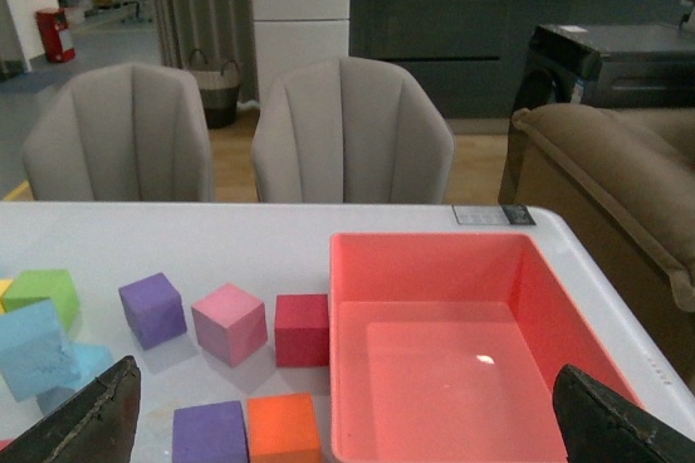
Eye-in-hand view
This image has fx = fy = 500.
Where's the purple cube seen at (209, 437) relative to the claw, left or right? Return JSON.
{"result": "left"}

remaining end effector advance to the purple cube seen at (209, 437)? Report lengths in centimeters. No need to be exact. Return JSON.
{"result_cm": 22}

